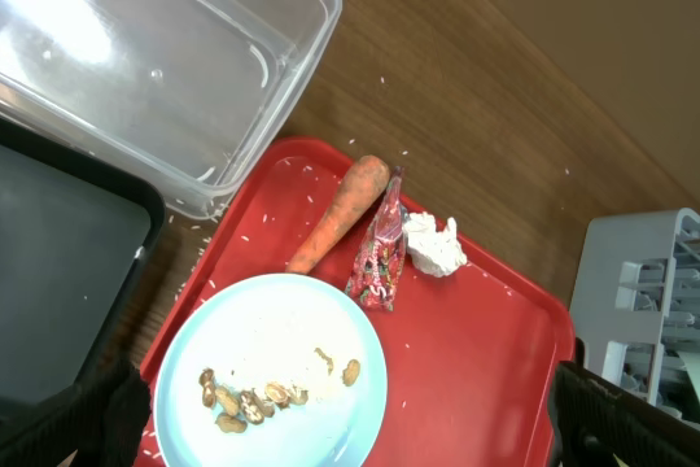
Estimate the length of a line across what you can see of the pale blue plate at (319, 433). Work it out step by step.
Actual size ≈ 18.2 cm
Opposite edges: (161, 369), (385, 371)
Size in the image = √((385 − 161)² + (371 − 369)²) = 224 px
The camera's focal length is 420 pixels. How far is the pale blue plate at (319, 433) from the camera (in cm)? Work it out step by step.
Depth = focal length × actual size ÷ size in the image = 420 × 18.2 ÷ 224 = 34.1 cm
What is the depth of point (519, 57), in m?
0.534
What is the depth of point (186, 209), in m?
0.330
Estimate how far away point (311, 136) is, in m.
0.395
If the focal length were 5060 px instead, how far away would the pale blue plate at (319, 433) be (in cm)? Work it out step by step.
Depth = focal length × actual size ÷ size in the image = 5060 × 18.2 ÷ 224 = 411.1 cm
